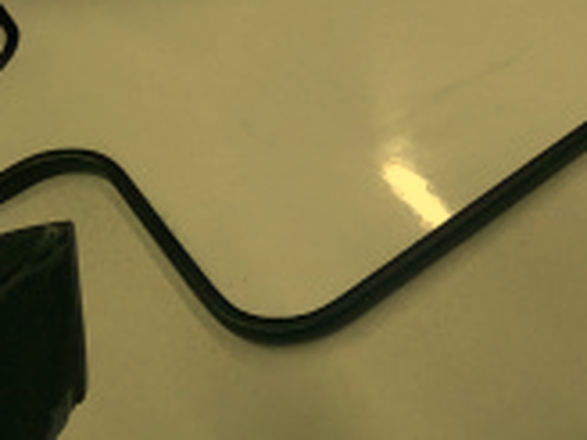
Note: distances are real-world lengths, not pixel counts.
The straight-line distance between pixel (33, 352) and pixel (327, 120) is 114 mm.
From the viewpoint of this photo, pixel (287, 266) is 161 mm away.
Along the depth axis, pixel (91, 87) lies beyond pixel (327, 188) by 37 mm.
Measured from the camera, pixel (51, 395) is 86 mm away.
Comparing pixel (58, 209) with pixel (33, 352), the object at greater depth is pixel (58, 209).
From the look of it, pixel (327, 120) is 184 mm from the camera.
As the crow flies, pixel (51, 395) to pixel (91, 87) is 137 mm.
